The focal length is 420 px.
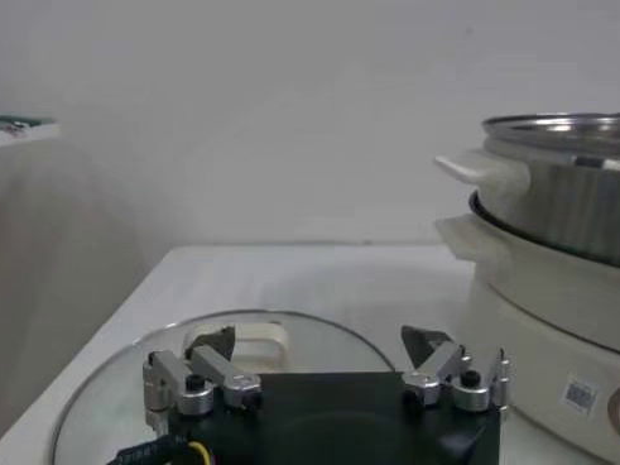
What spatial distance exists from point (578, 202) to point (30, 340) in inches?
36.17

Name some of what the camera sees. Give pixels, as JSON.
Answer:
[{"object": "lid", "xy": [243, 339]}]

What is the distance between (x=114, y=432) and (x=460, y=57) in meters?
0.617

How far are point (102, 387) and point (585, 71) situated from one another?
2.378ft

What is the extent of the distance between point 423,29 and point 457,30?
0.156 ft

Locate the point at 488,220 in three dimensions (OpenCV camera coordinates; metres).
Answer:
(0.139, -0.009, 0.328)

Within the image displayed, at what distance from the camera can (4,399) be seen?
842mm

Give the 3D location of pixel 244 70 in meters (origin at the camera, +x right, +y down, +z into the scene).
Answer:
(-0.098, -0.241, 0.615)

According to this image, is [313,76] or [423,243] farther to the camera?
[423,243]

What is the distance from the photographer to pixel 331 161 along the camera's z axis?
65.5 centimetres

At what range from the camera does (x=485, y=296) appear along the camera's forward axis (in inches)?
13.70

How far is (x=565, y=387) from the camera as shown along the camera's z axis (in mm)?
283

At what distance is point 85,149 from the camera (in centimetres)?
66.2

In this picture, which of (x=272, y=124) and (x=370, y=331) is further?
(x=272, y=124)

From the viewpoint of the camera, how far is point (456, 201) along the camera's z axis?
0.670 meters

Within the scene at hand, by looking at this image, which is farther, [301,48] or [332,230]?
[332,230]

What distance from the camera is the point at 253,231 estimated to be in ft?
2.289

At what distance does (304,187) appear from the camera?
26.39 inches
